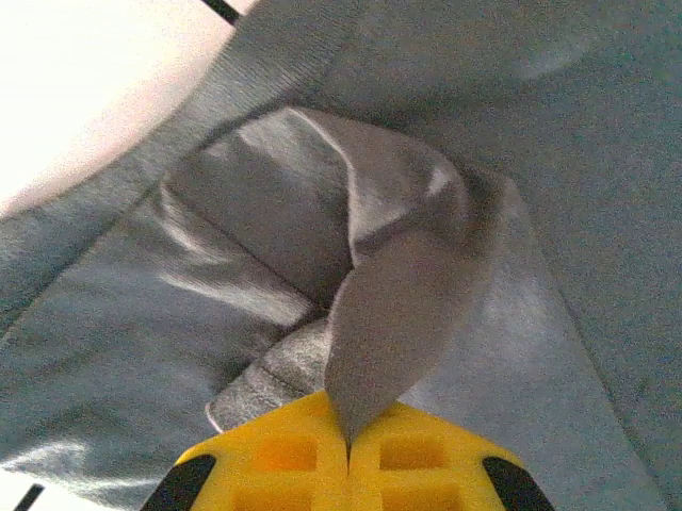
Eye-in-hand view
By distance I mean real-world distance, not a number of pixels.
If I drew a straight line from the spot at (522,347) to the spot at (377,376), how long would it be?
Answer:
approx. 2.8 inches
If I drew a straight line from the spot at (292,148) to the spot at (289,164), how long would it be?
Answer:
approx. 0.2 inches
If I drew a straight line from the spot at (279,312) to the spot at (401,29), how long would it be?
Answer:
approx. 3.6 inches
